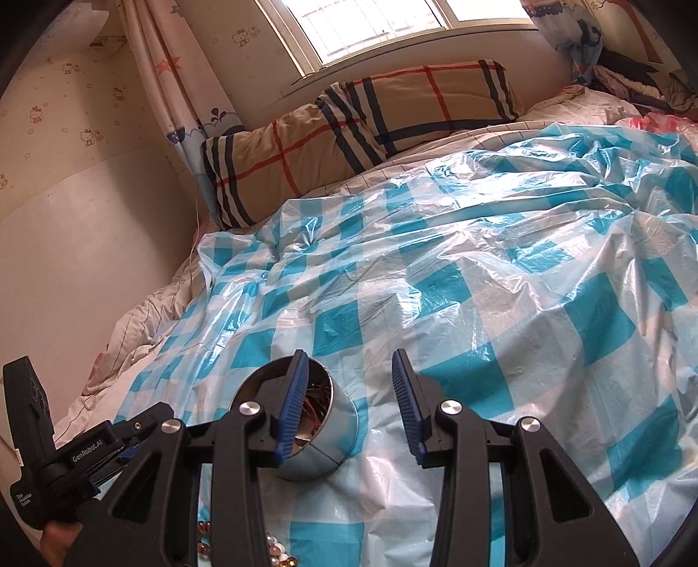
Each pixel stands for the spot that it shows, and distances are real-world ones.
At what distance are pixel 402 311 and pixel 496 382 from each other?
12.0 centimetres

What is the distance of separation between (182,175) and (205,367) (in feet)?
3.807

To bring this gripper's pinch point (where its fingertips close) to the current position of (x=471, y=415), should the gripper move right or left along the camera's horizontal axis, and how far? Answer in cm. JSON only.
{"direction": "right", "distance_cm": 3.7}

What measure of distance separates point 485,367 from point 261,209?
0.883 metres

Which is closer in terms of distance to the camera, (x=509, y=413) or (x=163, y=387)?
(x=509, y=413)

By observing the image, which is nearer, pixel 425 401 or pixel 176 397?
pixel 425 401

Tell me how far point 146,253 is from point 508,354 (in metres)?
1.160

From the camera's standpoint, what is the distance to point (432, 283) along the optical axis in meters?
0.255

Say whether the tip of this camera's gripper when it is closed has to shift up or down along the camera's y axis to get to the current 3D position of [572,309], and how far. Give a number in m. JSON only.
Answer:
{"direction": "up", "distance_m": 0.026}

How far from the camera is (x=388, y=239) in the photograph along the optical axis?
0.394 m

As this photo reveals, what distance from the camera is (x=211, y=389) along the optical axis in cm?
28.4

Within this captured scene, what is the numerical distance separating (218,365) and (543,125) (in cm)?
86.8

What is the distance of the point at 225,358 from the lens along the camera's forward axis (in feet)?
1.078

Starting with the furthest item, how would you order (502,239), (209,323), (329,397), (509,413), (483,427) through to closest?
(209,323) → (502,239) → (329,397) → (509,413) → (483,427)

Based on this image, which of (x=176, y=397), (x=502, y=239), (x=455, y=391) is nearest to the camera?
(x=455, y=391)

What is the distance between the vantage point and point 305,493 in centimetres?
15.9

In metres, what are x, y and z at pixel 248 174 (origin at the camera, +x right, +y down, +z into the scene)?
(-0.354, -0.409, 0.821)

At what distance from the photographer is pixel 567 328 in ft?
0.410

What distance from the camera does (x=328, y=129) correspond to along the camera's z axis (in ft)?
2.458

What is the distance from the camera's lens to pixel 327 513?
13.9cm

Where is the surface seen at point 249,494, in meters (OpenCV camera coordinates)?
(-0.023, 0.046, 0.046)

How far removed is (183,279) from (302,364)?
2.842ft

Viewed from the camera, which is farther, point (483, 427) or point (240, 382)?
point (240, 382)

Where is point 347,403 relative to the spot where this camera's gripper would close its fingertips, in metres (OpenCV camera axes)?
(-0.003, 0.048, 0.065)

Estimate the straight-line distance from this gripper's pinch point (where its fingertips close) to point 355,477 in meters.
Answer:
0.097

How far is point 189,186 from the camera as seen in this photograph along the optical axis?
107.3 cm

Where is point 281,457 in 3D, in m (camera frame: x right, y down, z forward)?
(-0.020, 0.047, 0.065)
